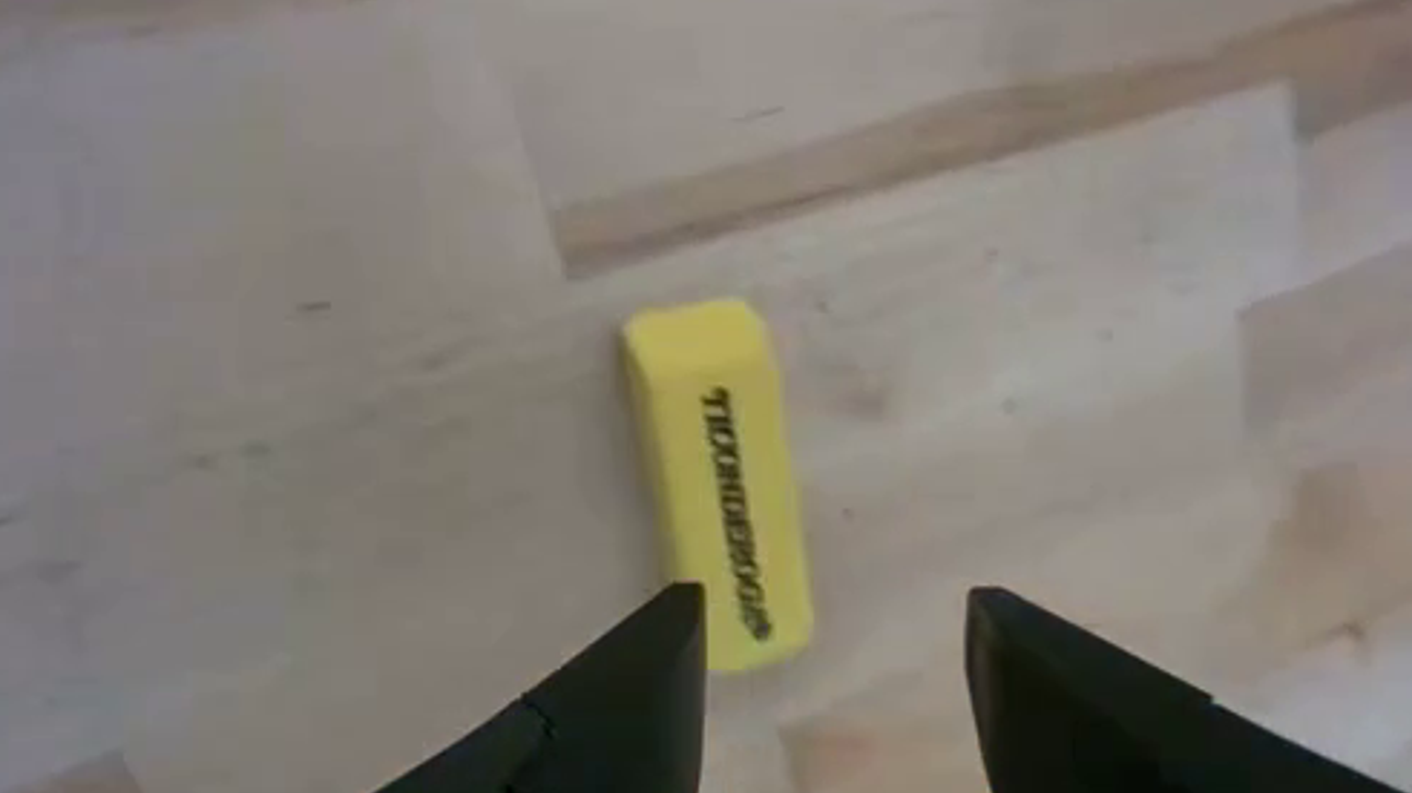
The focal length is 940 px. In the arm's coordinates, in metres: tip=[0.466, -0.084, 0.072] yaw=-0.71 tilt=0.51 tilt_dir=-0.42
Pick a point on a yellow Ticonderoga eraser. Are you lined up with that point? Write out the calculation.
Yellow Ticonderoga eraser: pixel (703, 366)
Where the gripper would land: (670, 523)
Error right in the image ≈ 0.004 m
Error up in the image ≈ 0.026 m
Image right, in the arm's axes = (cos(yaw), sin(yaw)) = (cos(-0.71), sin(-0.71)) = (0.758, -0.652)
Image up, in the arm's axes = (-sin(yaw), cos(yaw)) = (0.652, 0.758)
Move = error right × image right + error up × image up = 0.004 × (0.758, -0.652) + 0.026 × (0.652, 0.758) = (0.020, 0.017) m
Goal = tip + move = (0.466, -0.084) + (0.020, 0.017) = (0.486, -0.067) m
Length of the move = √(0.020² + 0.017²) = 0.026 m
Lined up (within 0.02 m)? 0.026 ≥ 0.02, so no
